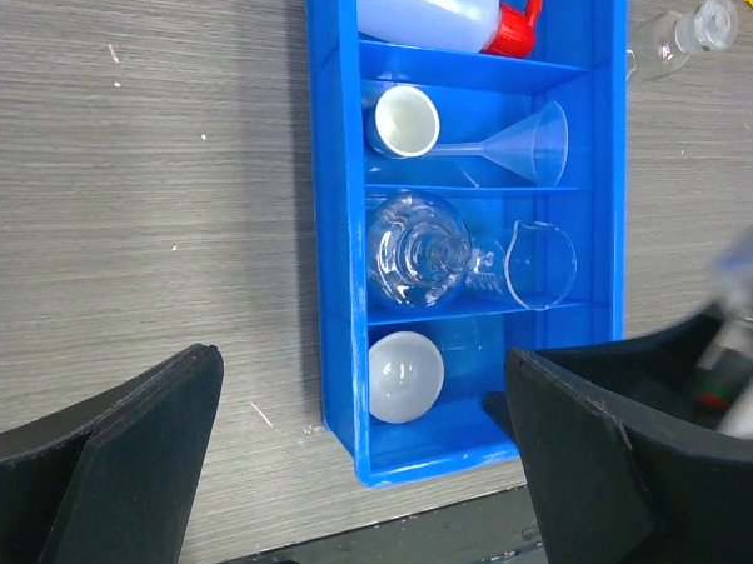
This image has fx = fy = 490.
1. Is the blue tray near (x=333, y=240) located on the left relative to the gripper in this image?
Yes
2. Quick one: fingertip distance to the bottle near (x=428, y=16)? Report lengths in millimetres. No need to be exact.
About 253mm
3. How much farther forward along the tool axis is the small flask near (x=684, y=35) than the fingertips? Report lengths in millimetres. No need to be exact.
About 287mm
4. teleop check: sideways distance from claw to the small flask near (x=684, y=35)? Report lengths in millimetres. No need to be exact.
Right: 233mm
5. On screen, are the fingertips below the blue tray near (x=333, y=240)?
Yes
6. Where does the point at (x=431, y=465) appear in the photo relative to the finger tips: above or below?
Below
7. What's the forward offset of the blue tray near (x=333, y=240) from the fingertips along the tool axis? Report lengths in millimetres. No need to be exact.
About 135mm
